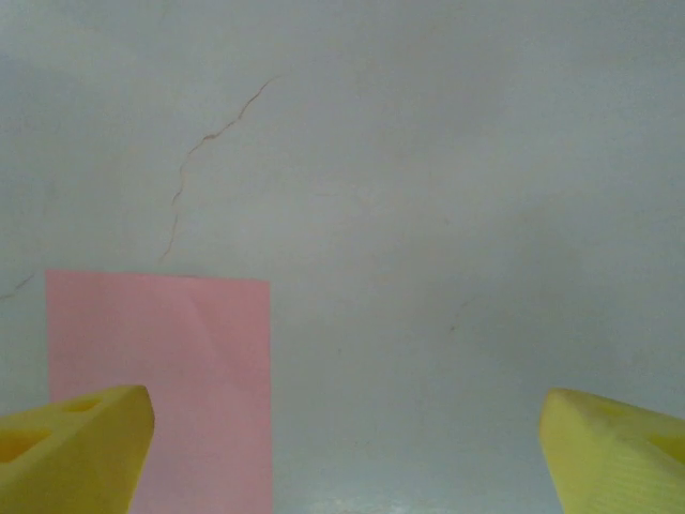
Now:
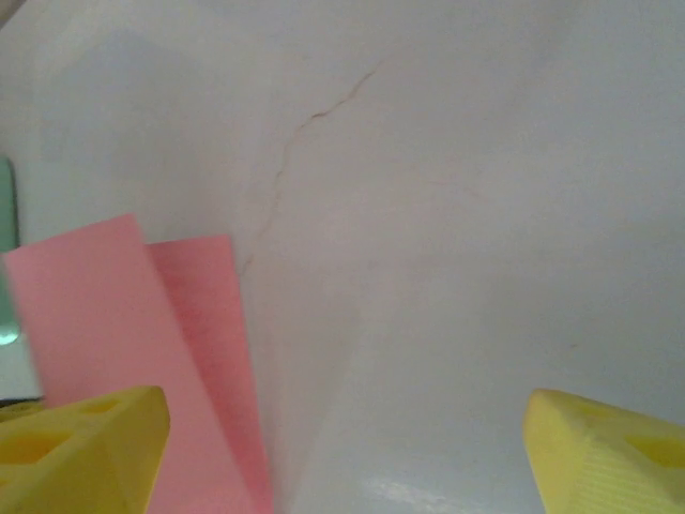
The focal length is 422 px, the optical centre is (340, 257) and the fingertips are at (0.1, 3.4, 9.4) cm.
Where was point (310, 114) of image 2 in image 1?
[202, 136]
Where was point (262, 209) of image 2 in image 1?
[162, 232]
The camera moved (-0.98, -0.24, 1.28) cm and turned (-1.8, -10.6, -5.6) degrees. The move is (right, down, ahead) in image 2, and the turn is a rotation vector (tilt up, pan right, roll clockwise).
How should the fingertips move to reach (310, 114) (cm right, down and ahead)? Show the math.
Same point in image 1: (202, 136)
Lens distortion: small, but the shift is too small to rely on once the turn is undone
Depth by eye ≈ 23.1 cm
Right of the camera = (x − centre x) × depth / focal length = (310 − 340) × 23.1 / 422 = -1.6 cm
Down from the camera = (y − centre y) × depth / focal length = (114 − 257) × 23.1 / 422 = -7.8 cm
Offset = (right, down, depth) − fingertips = (-1.6, -7.8, 23.1) − (0.1, 3.4, 9.4) = (-1.7, -11.2, 13.7) cm
If I closed now, would that point be between the fingertips? no
